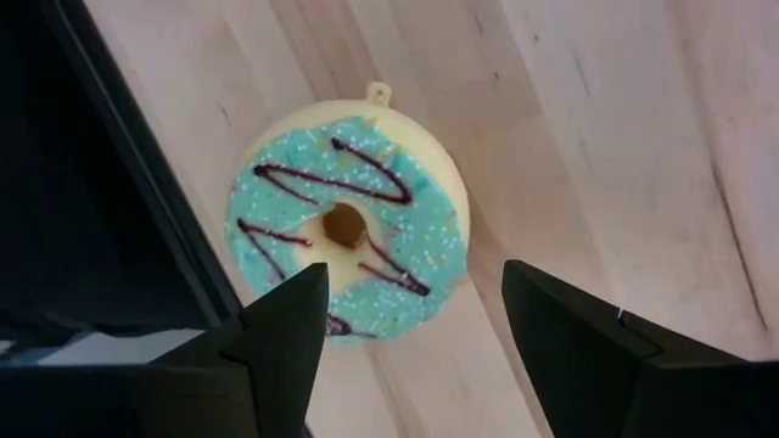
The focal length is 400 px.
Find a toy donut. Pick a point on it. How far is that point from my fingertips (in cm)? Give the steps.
Where the fingertips would meet: pixel (426, 282), depth ≈ 10.9 cm
Toy donut: pixel (349, 196), depth ≈ 11.8 cm
Forward = object depth - fingertip depth = 11.8 - 10.9 = 0.9 cm
Right of the fingertips ≈ -2.2 cm
Down from the fingertips ≈ -2.4 cm
Total distance = √(forward² + right² + down²) = √(0.9² + (-2.2)² + (-2.4)²) = 3.4 cm
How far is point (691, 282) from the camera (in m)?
0.128
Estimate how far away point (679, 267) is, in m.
0.128
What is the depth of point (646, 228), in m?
0.128
